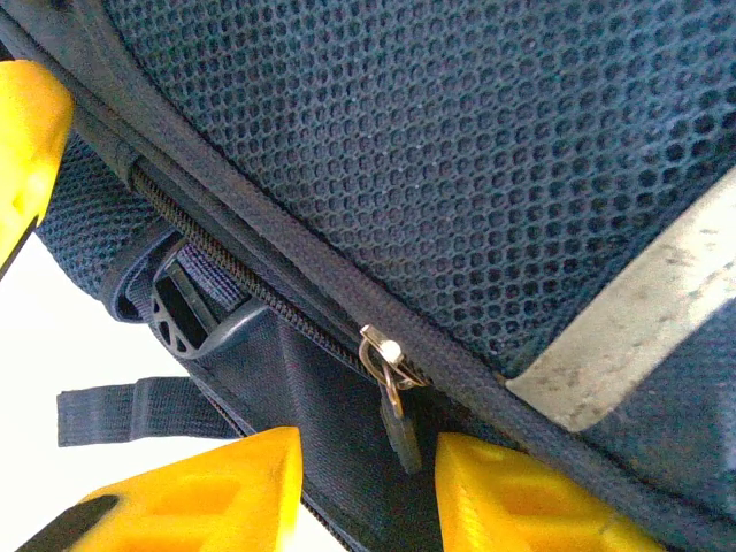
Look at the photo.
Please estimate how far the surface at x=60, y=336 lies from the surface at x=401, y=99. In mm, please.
221 millimeters.
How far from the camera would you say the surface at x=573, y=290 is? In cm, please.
6.6 centimeters.
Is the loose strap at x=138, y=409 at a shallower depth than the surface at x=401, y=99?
No.
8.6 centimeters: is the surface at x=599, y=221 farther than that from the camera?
No.
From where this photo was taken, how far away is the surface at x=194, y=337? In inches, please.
4.9 inches.
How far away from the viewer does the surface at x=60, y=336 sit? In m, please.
0.220 meters.
